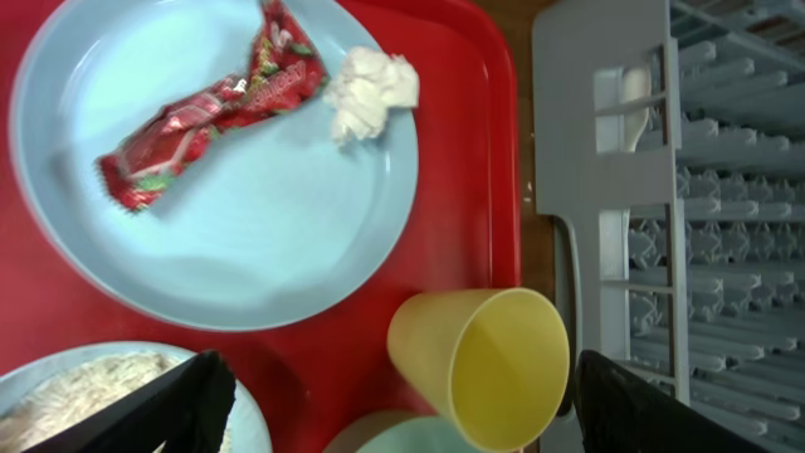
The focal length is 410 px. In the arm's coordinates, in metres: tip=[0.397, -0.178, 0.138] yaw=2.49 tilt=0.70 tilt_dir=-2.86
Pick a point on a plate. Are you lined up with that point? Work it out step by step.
Plate: pixel (269, 232)
Where the gripper would land if lowered straight down: (289, 312)
Gap right in the picture ≈ -0.008 m
Gap up in the picture ≈ 0.042 m
Picture right, in the arm's axes = (cos(yaw), sin(yaw)) = (cos(2.49), sin(2.49)) = (-0.795, 0.606)
Picture up, in the arm's axes = (-sin(yaw), cos(yaw)) = (-0.606, -0.795)
Move = gap right × picture right + gap up × picture up = -0.008 × (-0.795, 0.606) + 0.042 × (-0.606, -0.795) = (-0.019, -0.038) m
Goal = tip + move = (0.397, -0.178) + (-0.019, -0.038) = (0.378, -0.216) m
Distance to move = √((-0.019)² + (-0.038)²) = 0.042 m
Lined up (within 0.02 m)? 0.042 ≥ 0.02, so no
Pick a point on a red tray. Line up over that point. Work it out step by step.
Red tray: pixel (315, 369)
Where the gripper would land if lowered straight down: (289, 312)
Gap right in the picture ≈ 0.021 m
Gap up in the picture ≈ -0.036 m
Picture right, in the arm's axes = (cos(yaw), sin(yaw)) = (cos(2.49), sin(2.49)) = (-0.795, 0.606)
Picture up, in the arm's axes = (-sin(yaw), cos(yaw)) = (-0.606, -0.795)
Move = gap right × picture right + gap up × picture up = 0.021 × (-0.795, 0.606) + (-0.036) × (-0.606, -0.795) = (0.005, 0.041) m
Goal = tip + move = (0.397, -0.178) + (0.005, 0.041) = (0.402, -0.137) m
Distance to move = √(0.005² + 0.041²) = 0.041 m
Already lined up (within 0.02 m)? 0.041 ≥ 0.02, so no
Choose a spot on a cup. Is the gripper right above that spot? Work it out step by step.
Cup: pixel (479, 350)
Where the gripper would land if lowered straight down: (289, 312)
Gap right in the picture ≈ 0.113 m
Gap up in the picture ≈ -0.027 m
Picture right, in the arm's axes = (cos(yaw), sin(yaw)) = (cos(2.49), sin(2.49)) = (-0.795, 0.606)
Picture up, in the arm's axes = (-sin(yaw), cos(yaw)) = (-0.606, -0.795)
Move = gap right × picture right + gap up × picture up = 0.113 × (-0.795, 0.606) + (-0.027) × (-0.606, -0.795) = (-0.073, 0.090) m
Goal = tip + move = (0.397, -0.178) + (-0.073, 0.090) = (0.324, -0.088) m
Distance to move = √((-0.073)² + 0.090²) = 0.116 m
Lined up (within 0.02 m)? 0.116 ≥ 0.02, so no
